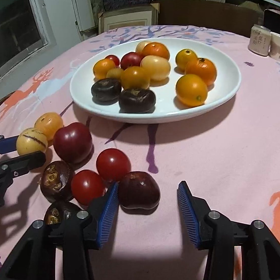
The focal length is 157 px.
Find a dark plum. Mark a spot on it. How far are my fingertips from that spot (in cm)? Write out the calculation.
Where the fingertips would meet: at (150, 188), depth ≈ 12.9 cm
Dark plum: at (138, 190), depth ≈ 10.6 cm
Ahead = object depth - fingertip depth = 10.6 - 12.9 = -2.3 cm
Right of the fingertips ≈ -0.9 cm
Down from the fingertips ≈ -0.5 cm
Total distance = sqrt(ahead^2 + right^2 + down^2) = sqrt((-2.3)^2 + (-0.9)^2 + (-0.5)^2) = 2.5 cm
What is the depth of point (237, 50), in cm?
32.3
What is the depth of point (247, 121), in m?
0.164
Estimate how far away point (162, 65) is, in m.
0.190
